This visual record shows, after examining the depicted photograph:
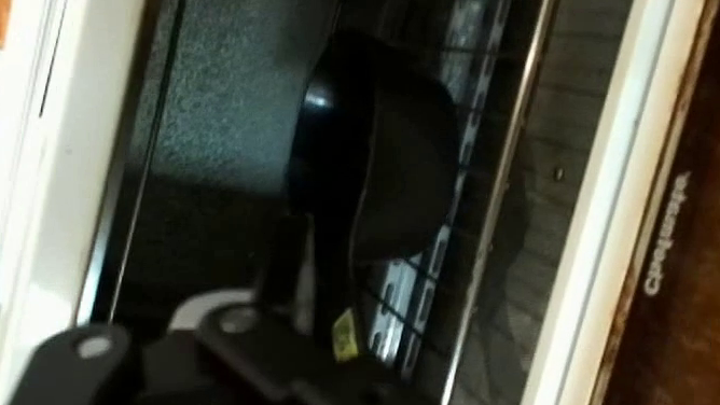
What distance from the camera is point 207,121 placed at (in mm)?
448

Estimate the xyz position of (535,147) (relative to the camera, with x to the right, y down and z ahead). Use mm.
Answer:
(71, -23, 318)

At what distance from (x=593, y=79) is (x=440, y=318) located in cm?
13.1

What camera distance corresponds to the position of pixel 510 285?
322mm

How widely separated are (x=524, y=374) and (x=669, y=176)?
4.05 inches

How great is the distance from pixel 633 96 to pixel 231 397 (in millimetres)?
182

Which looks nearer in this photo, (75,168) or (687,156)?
(75,168)

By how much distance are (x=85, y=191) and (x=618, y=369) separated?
0.169 metres

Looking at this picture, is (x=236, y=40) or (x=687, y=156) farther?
(x=236, y=40)

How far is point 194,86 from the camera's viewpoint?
442mm

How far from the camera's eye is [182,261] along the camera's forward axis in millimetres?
451

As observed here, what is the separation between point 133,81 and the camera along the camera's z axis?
20.7 cm

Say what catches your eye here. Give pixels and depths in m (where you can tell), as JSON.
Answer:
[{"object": "black pot", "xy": [389, 156]}, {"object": "oven", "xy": [108, 37], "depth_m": 0.199}, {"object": "wire rack", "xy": [539, 23]}, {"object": "small yellow label", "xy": [346, 334]}]

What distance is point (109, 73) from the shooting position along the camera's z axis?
0.660 feet

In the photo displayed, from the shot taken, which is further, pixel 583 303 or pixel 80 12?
pixel 583 303

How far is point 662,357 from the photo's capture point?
262 mm

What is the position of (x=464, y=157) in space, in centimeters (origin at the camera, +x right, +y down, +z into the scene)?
(4.7, -2.0, 35.6)

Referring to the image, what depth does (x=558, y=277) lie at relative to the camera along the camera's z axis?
263mm
